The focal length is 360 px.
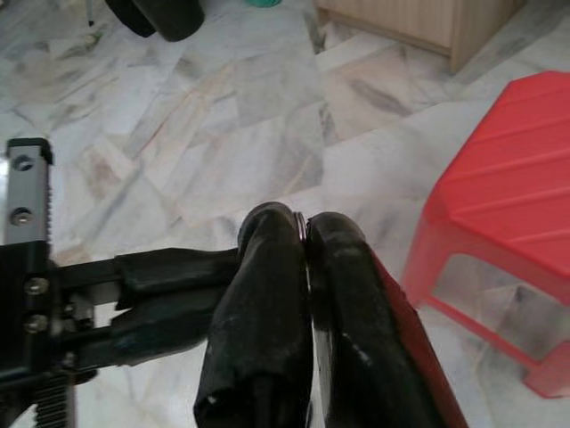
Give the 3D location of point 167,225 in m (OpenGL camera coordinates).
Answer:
(-0.376, -0.058, -1.178)

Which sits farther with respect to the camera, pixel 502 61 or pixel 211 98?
pixel 211 98

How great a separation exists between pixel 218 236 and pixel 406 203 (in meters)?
0.548

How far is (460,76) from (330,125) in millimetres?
407

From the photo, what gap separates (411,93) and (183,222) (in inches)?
32.24

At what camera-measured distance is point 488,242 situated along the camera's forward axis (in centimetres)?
41.6

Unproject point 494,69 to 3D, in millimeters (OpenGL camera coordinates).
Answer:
(619, 400, -1044)

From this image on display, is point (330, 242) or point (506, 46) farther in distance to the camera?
point (506, 46)

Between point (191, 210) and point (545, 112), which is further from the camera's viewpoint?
point (191, 210)

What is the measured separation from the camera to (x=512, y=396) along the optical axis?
0.694 meters

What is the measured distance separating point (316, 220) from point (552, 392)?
0.792 m

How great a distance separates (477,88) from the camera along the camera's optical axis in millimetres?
1031

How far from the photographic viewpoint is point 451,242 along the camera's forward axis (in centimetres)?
45.9

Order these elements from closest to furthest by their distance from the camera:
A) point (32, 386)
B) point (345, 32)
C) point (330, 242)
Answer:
point (330, 242) → point (32, 386) → point (345, 32)

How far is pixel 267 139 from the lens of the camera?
120.6 centimetres

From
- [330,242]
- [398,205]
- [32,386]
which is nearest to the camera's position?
[330,242]

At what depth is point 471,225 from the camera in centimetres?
42.9

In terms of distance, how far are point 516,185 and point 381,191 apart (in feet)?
1.798

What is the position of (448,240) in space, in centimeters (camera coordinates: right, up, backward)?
(21.3, -4.2, -46.0)

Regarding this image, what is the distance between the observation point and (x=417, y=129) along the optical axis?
1035 millimetres

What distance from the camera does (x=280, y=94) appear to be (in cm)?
129.0

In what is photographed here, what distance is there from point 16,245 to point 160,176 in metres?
1.234

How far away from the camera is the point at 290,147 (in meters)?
1.158
